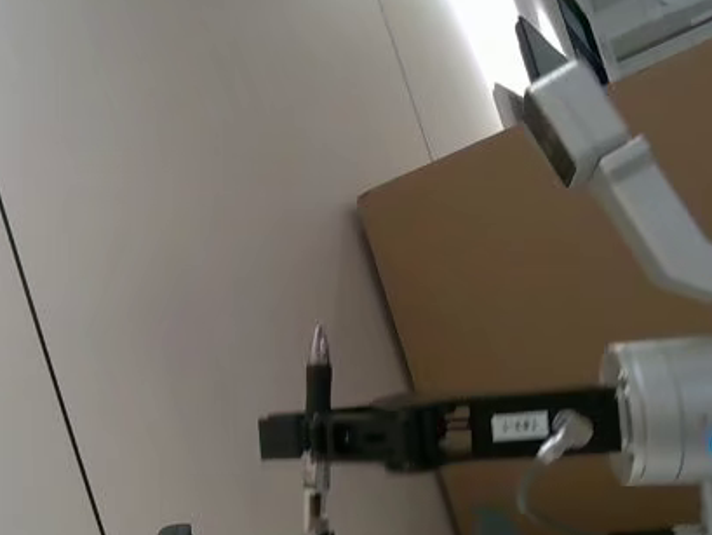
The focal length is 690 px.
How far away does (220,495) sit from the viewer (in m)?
0.62

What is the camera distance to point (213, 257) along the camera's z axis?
2.341ft

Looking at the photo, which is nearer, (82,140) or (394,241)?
(82,140)

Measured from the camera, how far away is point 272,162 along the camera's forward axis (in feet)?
2.83

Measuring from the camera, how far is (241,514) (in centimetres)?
63.2

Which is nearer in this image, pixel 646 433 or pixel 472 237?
pixel 646 433

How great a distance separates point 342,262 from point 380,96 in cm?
43.1

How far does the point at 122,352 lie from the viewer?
0.57m

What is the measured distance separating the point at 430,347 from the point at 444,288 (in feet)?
0.29

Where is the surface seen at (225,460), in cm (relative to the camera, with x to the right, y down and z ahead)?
(-12.5, 18.5, 63.9)

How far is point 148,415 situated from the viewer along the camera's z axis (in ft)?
1.89

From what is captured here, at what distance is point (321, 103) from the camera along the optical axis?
1.03 meters

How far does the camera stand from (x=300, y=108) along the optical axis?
3.184 ft

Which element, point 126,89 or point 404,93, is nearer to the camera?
point 126,89

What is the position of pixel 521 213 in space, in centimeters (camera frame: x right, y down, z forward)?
(21.2, -6.9, 91.0)

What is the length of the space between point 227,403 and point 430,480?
430 millimetres

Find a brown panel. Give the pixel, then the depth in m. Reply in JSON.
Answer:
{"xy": [580, 302], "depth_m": 0.881}

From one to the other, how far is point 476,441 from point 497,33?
1.87m
